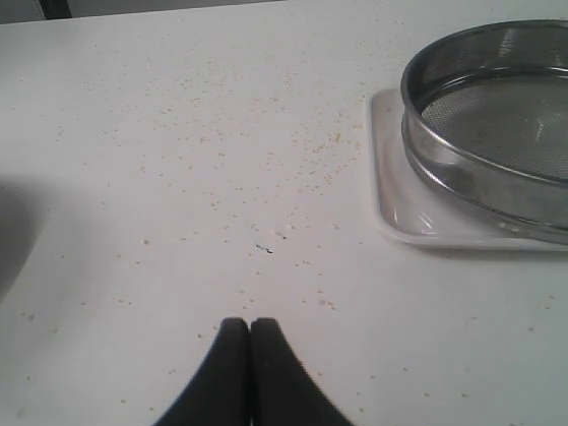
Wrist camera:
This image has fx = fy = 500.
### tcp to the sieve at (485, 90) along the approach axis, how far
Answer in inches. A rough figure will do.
13

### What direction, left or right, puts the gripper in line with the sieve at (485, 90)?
right

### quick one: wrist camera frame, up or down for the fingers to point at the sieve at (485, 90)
up

